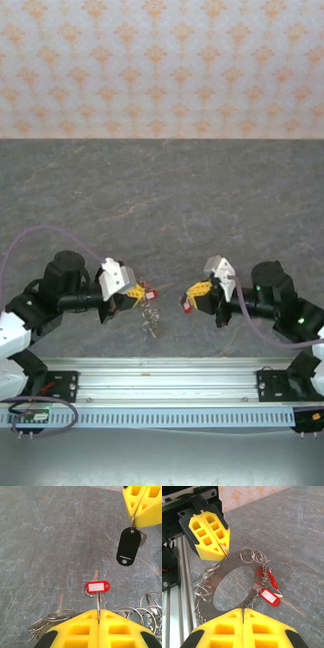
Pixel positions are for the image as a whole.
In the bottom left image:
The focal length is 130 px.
Which way should I jog the tool to line it up with the black-tagged key at pixel (128, 547), left or right? Return JSON.
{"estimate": "right"}
In the hand cam, gripper up or down to aim squarely at the black-tagged key at pixel (128, 547)? Return JSON.
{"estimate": "up"}
distance camera the black-tagged key at pixel (128, 547)
Measure in meters. Return JSON.
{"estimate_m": 0.15}
Still short of the red tag at pixel (97, 586) after the jaws advance 0.2 m straight ahead? Return JSON.
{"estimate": false}
